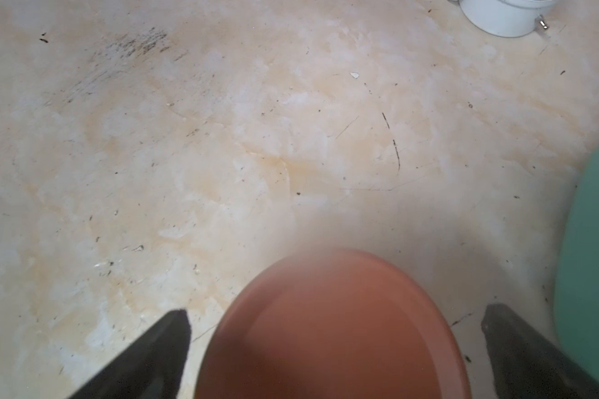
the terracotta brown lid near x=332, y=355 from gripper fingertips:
0.3 in
